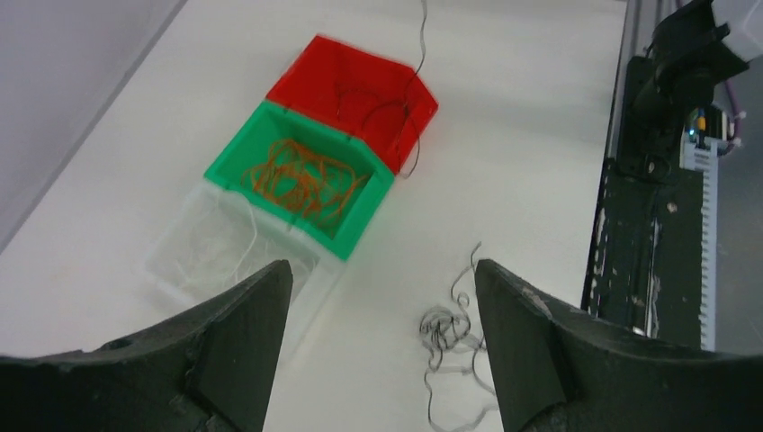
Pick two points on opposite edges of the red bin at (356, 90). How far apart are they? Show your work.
Physical size ≈ 18.5 cm
Opposite edges: (297, 58), (422, 131)
Apparent size = √((422 - 297)² + (131 - 58)²) = 145 px
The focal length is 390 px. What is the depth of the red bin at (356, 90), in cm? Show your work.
Distance from the camera = focal length · physical size / apparent size = 390 · 18.5 / 145 = 49.8 cm
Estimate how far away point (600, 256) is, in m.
0.445
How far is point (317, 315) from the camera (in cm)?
44.1
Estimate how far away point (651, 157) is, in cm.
47.9
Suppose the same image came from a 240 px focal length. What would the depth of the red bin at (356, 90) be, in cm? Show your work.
Distance from the camera = focal length · physical size / apparent size = 240 · 18.5 / 145 = 30.6 cm
